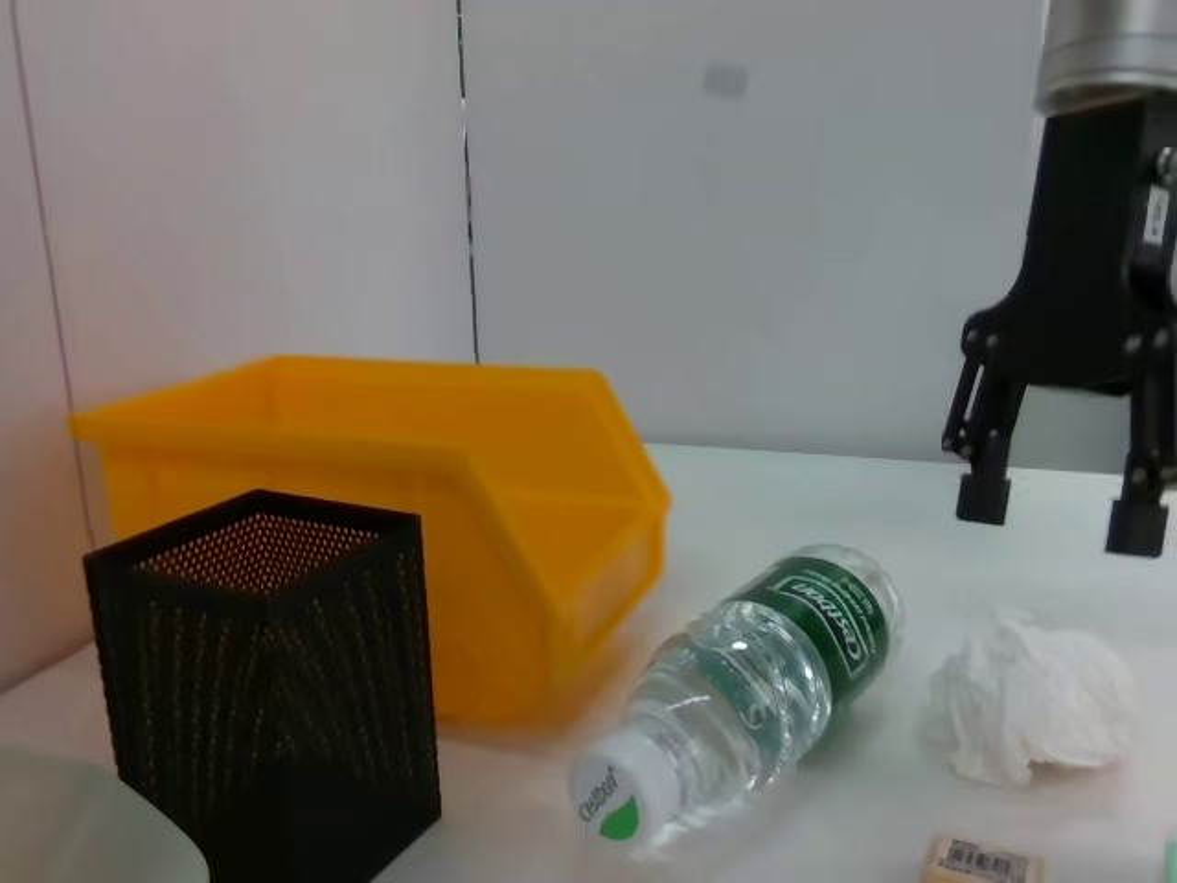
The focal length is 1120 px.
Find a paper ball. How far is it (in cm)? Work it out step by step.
Position in the image: (1030, 699)
Endpoints: (1025, 784), (1040, 627)
Apparent size = √((1040 - 1025)² + (784 - 627)²) = 158 px
Actual size ≈ 5.5 cm
Depth = focal length · actual size / apparent size = 1120 · 5.5 / 158 = 39.0 cm
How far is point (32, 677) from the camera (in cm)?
50.9
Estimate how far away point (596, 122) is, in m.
0.815
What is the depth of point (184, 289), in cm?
58.2
